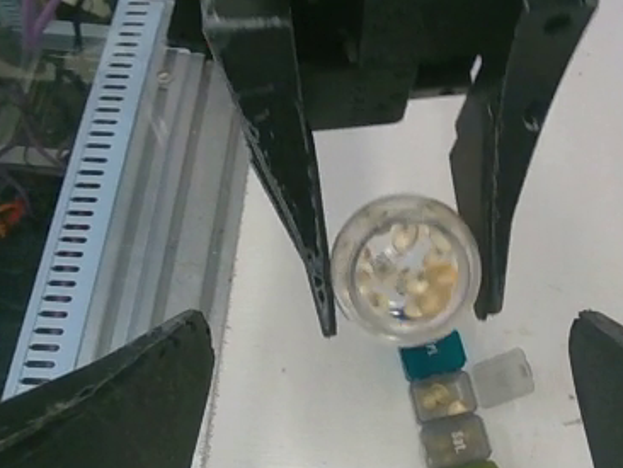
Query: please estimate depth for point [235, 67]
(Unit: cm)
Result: 17.4 centimeters
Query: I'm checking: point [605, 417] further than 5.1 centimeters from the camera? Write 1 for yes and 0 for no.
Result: 1
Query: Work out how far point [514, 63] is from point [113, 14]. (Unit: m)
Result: 0.488 meters
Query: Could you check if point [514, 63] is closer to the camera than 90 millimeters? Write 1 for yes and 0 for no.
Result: 0
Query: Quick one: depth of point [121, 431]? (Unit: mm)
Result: 106 millimeters
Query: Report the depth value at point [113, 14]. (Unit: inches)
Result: 23.2 inches
